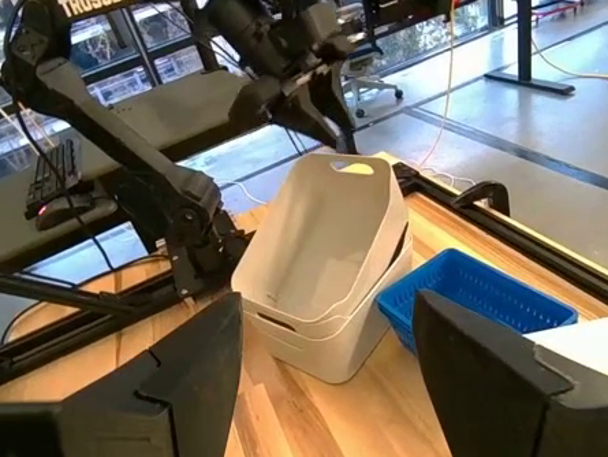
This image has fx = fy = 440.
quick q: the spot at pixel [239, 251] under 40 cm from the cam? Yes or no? No.
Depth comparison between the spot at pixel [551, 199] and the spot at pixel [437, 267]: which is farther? Comparing how far the spot at pixel [551, 199] and the spot at pixel [437, 267] are from the camera, the farther is the spot at pixel [551, 199].
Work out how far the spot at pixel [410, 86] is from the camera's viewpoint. The spot at pixel [410, 86] has a depth from the camera of 375.8 cm.
